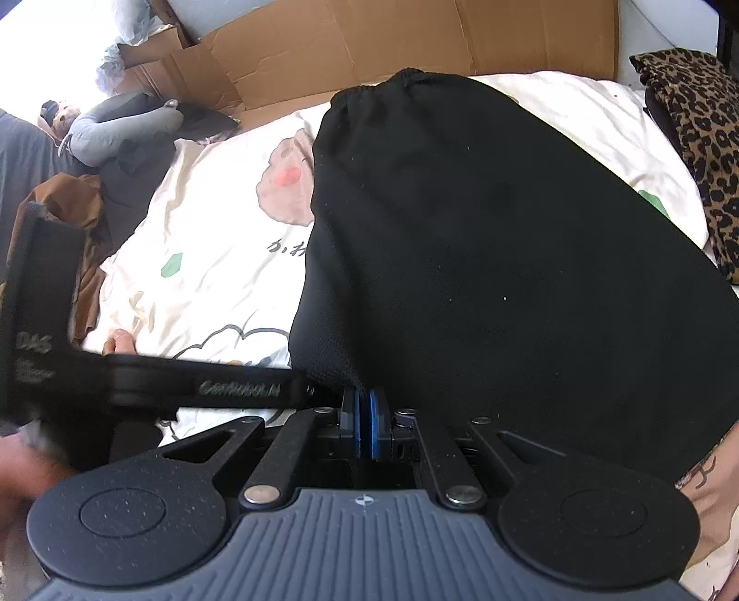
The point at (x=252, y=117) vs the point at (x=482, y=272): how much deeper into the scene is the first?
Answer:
Looks like 0.385 meters.
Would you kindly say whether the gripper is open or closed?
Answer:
The gripper looks closed, with its fingertips together at the edge of the black fabric.
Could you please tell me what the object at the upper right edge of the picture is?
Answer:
A leopard-print fabric item
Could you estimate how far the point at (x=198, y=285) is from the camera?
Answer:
I'd say 0.363 meters.
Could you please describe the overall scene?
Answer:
A black gripper reaches toward a large piece of dark fabric spread over a white sheet with cartoon-like prints. Cardboard stands behind it, with a leopard-print item on the right and a grey neck pillow and other fabrics on the left. Part of a person's hand is visible at the left edge.
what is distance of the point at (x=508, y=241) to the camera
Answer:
That's 0.249 meters.
